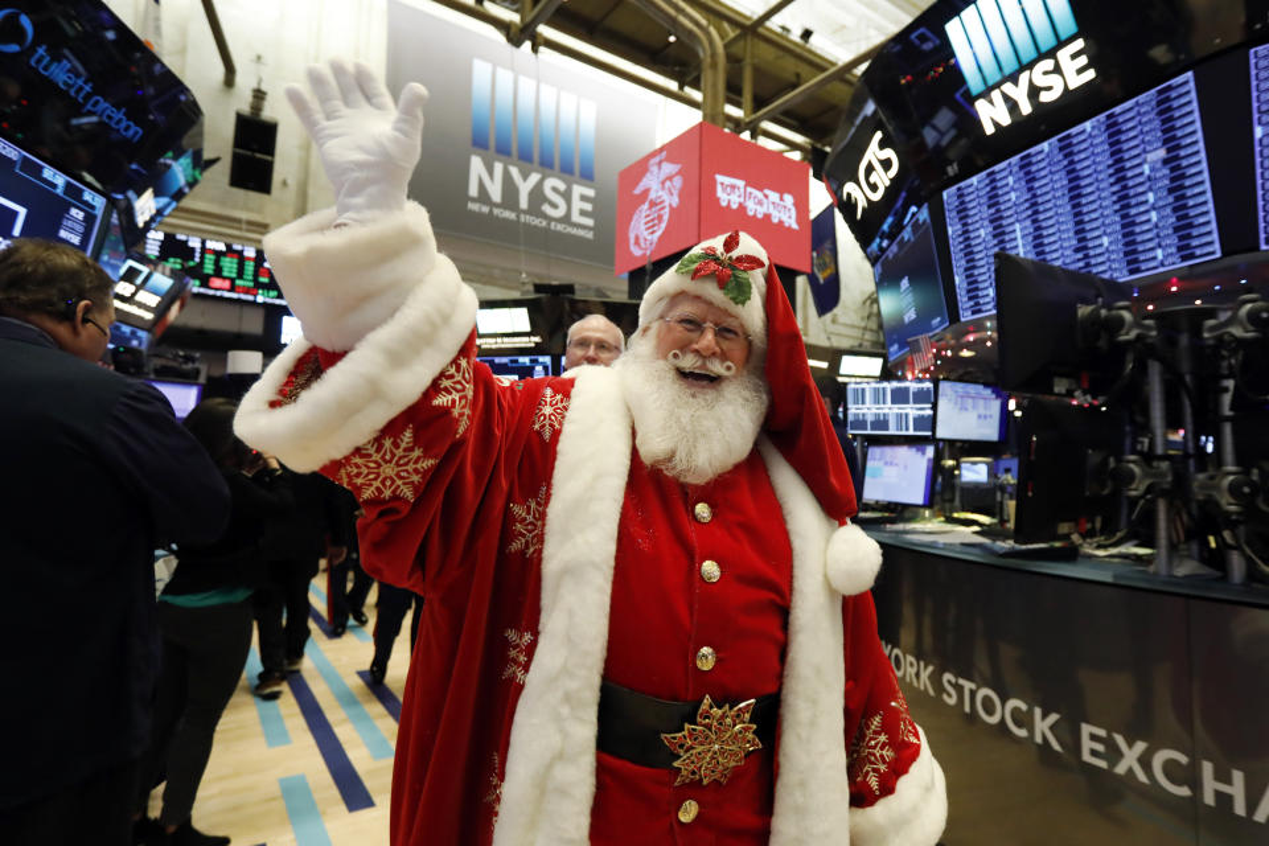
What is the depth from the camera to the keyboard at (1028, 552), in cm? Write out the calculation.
Edges: (990, 551), (1079, 551)
Actual size parallel to the image plane ≈ 31.3 cm
Size in the image = 1079 - 990 = 89 px
Focal length ≈ 640 px
Depth = focal length × actual size / size in the image = 640 × 31.3 / 89 = 225.1 cm
